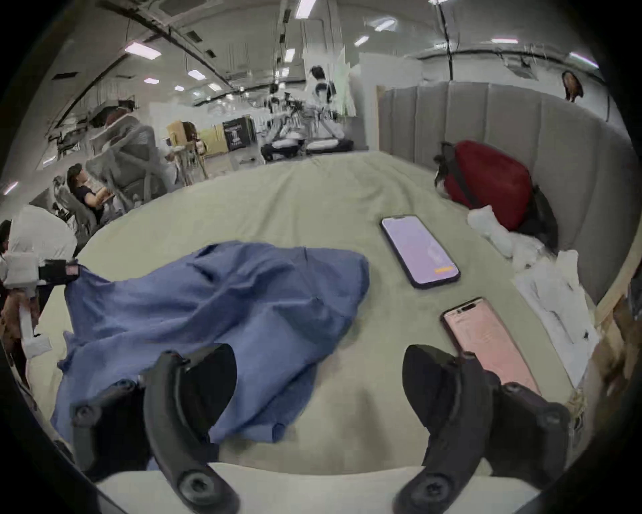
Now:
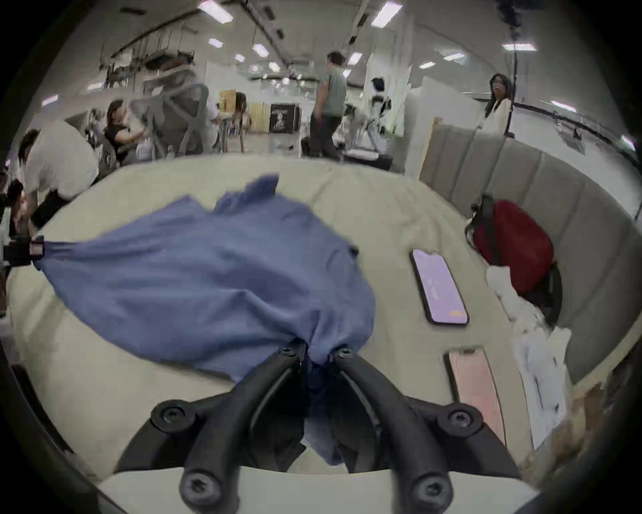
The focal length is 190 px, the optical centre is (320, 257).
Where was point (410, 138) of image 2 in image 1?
[363, 115]
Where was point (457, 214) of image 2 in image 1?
[424, 170]
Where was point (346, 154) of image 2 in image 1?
[307, 148]
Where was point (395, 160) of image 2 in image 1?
[356, 140]
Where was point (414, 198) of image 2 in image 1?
[376, 170]
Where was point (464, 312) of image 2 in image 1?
[453, 264]
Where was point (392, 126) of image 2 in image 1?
[343, 108]
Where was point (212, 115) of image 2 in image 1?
[165, 154]
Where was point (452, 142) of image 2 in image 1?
[398, 104]
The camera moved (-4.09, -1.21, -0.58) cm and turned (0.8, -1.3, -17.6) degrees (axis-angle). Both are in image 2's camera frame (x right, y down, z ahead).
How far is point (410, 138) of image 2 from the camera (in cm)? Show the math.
In image 1: (363, 115)
Lens distortion: too large to triangulate
Depth by eye ≈ 228.2 cm
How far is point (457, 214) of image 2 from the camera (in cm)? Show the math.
In image 1: (424, 170)
Lens distortion: too large to triangulate
Depth by eye ≈ 56.2 cm
